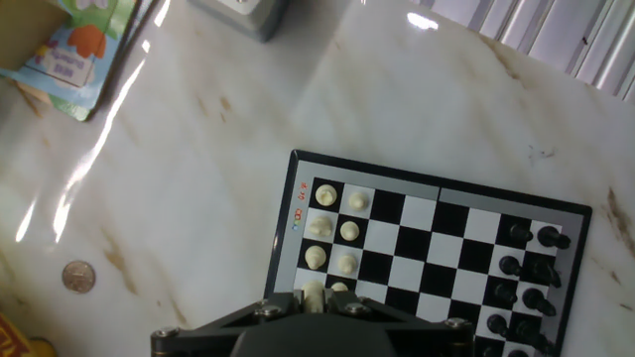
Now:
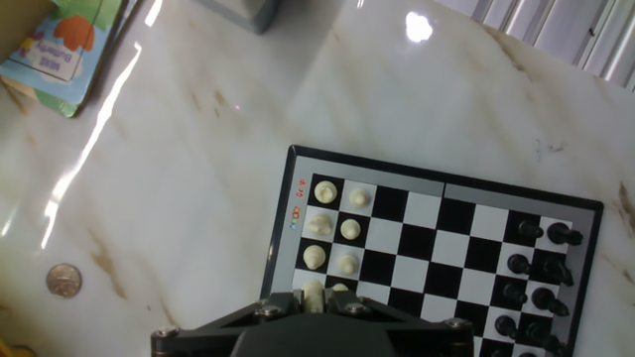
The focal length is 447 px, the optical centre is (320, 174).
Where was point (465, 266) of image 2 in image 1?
[459, 267]
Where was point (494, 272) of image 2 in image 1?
[486, 272]
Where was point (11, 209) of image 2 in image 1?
[27, 207]
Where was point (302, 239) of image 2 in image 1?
[303, 240]
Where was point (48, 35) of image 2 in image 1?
[61, 43]
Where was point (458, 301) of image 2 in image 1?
[452, 301]
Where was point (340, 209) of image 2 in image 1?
[340, 212]
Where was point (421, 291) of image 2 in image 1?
[416, 290]
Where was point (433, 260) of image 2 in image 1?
[428, 261]
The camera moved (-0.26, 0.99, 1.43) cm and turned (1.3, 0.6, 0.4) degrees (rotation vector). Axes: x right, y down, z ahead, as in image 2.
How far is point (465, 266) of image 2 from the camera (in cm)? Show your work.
Same point in image 1: (459, 267)
Lens distortion: small
With the camera's turn undone = (459, 267) rotated by (-1.3, -0.6, -0.4) degrees = (455, 276)
Parallax in x = 455 - 465 = -10 px
Pixels from centre = 455 - 320 = 135 px
Depth = (focal length * move right - pixels from centre * move ahead) / parallax = (447 * (-0.26) - 135 * 1.43) / (-10) = (-116.22 - 193.05) / (-10) = -309.27 / (-10) = 30.9 cm
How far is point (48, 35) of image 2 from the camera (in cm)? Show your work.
Same point in image 1: (61, 43)
Lens distortion: small
With the camera's turn undone = (61, 43) rotated by (-1.3, -0.6, -0.4) degrees = (56, 55)
Parallax in y = 55 - 35 = 20 px
Pixels from centre = 55 - 174 = -119 px
Depth = (focal length * move down - pixels from centre * move ahead) / parallax = (447 * 0.99 - (-119) * 1.43) / 20 = (442.53 - (-170.17)) / 20 = 612.7 / 20 = 30.6 cm
